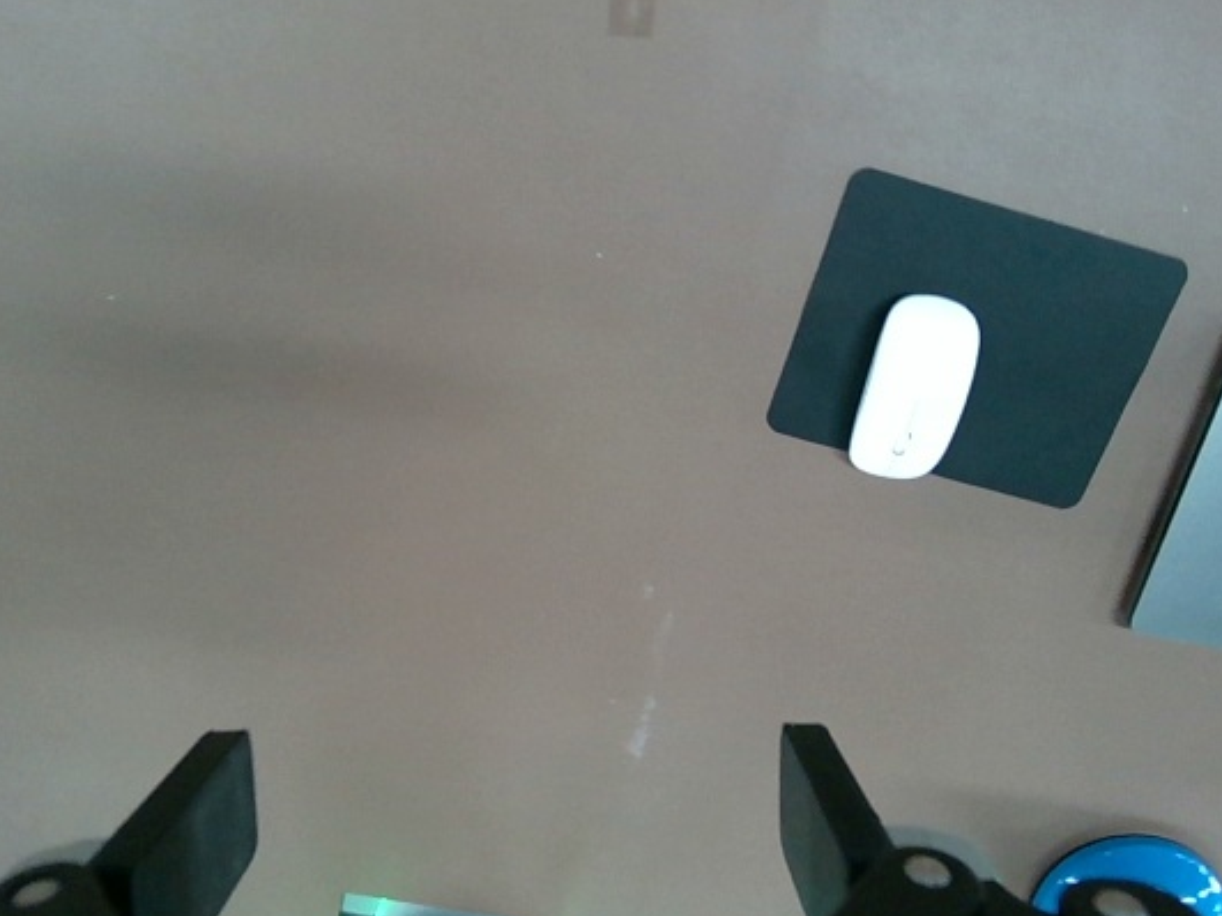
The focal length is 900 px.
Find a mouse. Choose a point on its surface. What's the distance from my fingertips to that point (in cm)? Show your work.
Where the fingertips would meet: pixel (521, 743), depth ≈ 16.4 cm
Mouse: pixel (917, 394), depth ≈ 51.5 cm
Forward = object depth - fingertip depth = 51.5 - 16.4 = 35.1 cm
Right of the fingertips ≈ 20.7 cm
Down from the fingertips ≈ -6.9 cm
Straight-line distance = √(forward² + right² + down²) = √(35.1² + 20.7² + (-6.9)²) = 41.3 cm
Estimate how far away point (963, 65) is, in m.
0.478
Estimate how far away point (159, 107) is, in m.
0.495
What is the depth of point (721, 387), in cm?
53.7
